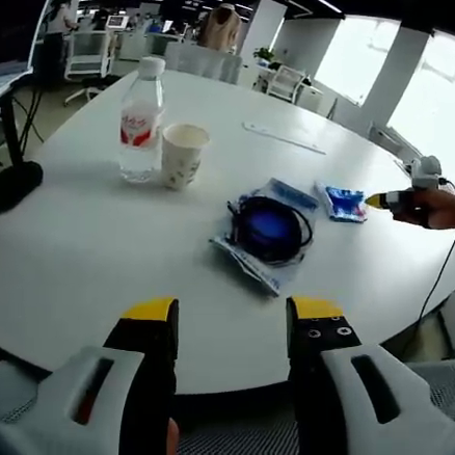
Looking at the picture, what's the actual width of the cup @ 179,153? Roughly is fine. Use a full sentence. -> To fit around the cup @ 179,153, the fingers should spread 5 cm.
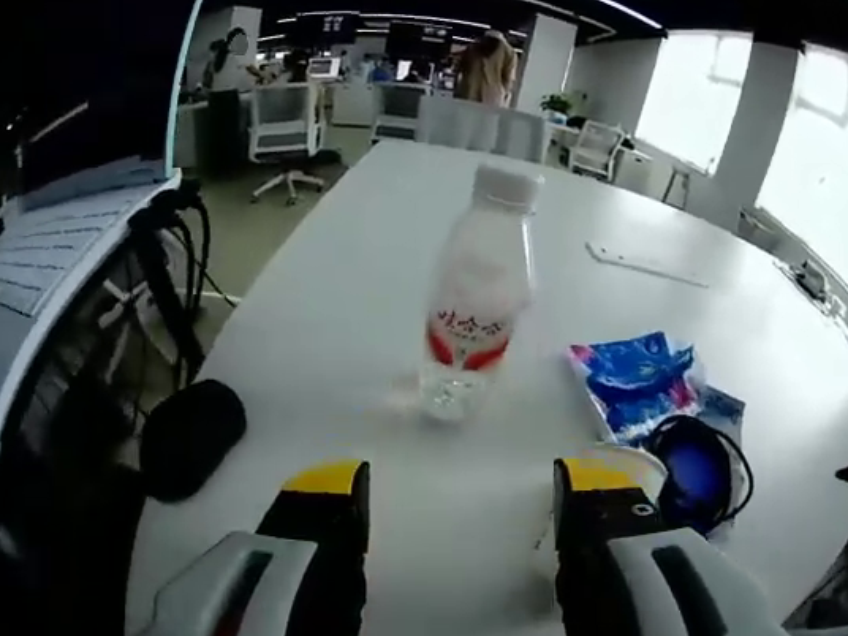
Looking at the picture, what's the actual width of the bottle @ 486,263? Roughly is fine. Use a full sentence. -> To fit around the bottle @ 486,263, the fingers should spread 5 cm.
